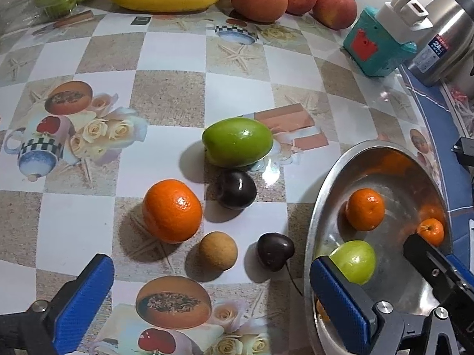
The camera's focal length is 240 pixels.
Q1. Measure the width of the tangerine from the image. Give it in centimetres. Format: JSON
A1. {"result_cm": 3.7}

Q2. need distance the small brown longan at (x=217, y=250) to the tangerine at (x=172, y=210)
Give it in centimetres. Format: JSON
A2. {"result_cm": 3.9}

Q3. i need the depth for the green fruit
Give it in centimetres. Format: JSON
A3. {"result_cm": 15.8}

